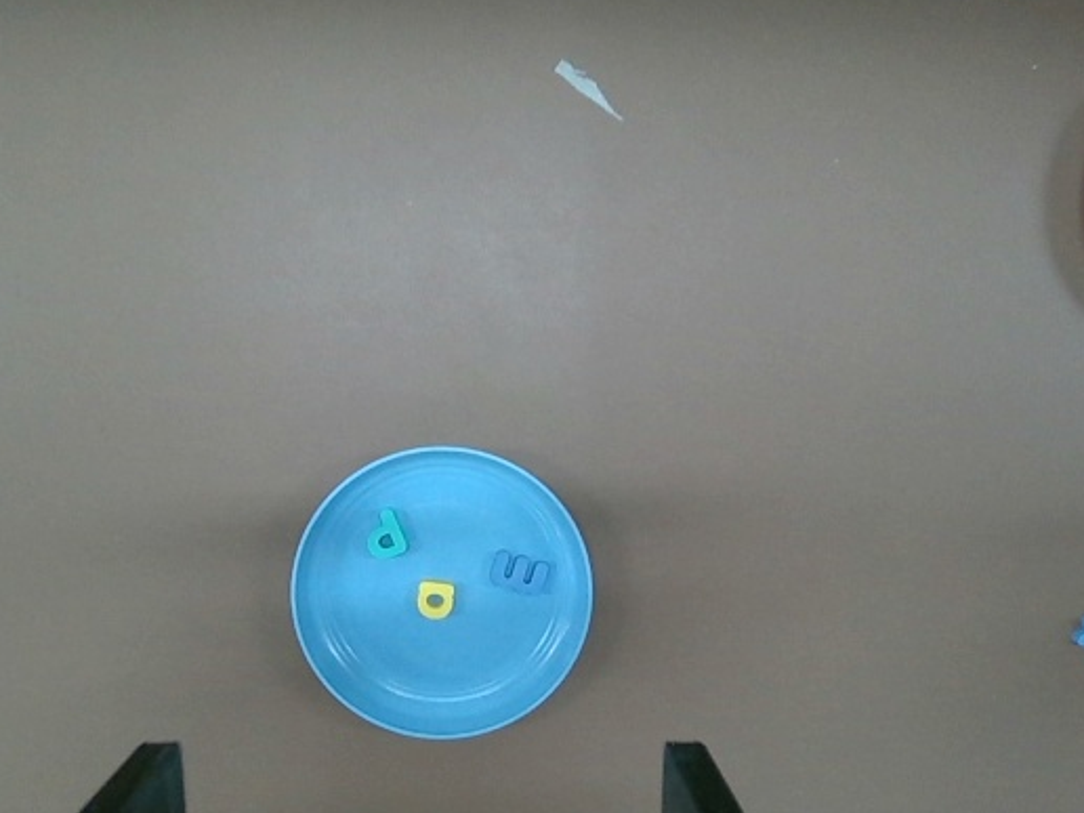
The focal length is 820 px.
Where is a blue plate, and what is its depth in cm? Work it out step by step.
Position in the image: (440, 568)
Edges: (293, 593), (591, 593)
Apparent size = 591 − 293 = 298 px
True size ≈ 19.6 cm
Depth = focal length × true size ÷ apparent size = 820 × 19.6 ÷ 298 = 53.9 cm
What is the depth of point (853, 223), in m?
0.539
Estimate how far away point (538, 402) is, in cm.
54.7
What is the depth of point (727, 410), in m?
0.550
